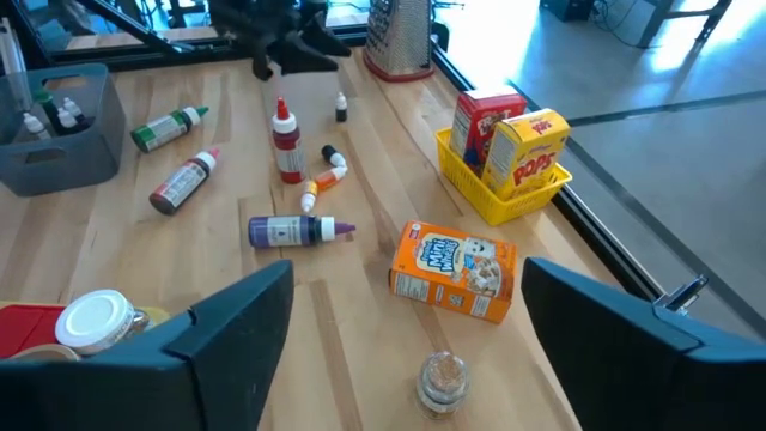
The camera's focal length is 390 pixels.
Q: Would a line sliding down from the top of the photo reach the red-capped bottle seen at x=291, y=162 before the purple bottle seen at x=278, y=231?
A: Yes.
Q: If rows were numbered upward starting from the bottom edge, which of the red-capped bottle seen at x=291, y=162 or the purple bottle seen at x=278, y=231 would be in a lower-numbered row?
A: The purple bottle.
